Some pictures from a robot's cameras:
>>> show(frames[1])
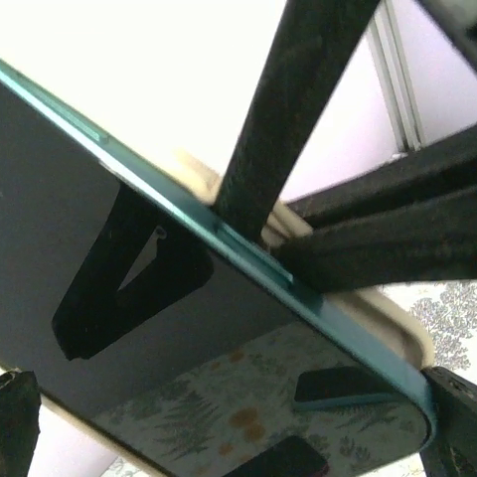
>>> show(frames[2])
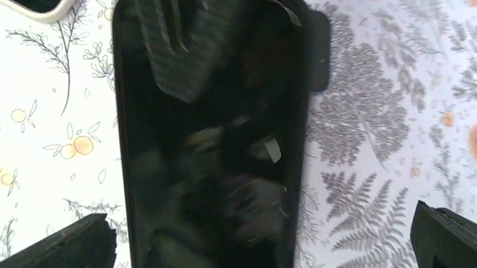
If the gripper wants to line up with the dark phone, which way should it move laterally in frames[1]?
right
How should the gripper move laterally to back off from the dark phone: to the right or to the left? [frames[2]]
left
